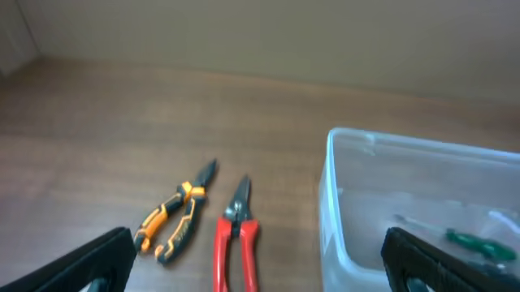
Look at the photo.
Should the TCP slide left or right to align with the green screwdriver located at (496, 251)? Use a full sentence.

Relative to the end effector, the green screwdriver located at (496, 251) falls on the right.

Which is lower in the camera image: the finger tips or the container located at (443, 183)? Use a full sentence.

In the camera image, the finger tips appear lower than the container located at (443, 183).

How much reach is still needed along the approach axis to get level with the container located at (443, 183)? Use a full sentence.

In the pointing direction, the distance still to close between the jaws and the container located at (443, 183) is 9.3 inches.

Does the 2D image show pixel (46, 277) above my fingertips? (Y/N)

N.

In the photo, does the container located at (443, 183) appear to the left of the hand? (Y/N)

N

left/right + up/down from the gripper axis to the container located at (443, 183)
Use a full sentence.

The sideways and vertical offset from the gripper's axis to the container located at (443, 183) is 10.1 inches to the right and 5.4 inches down.

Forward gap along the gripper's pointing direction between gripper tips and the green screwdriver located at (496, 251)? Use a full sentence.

The axial distance from the jaws to the green screwdriver located at (496, 251) is 6.5 inches.

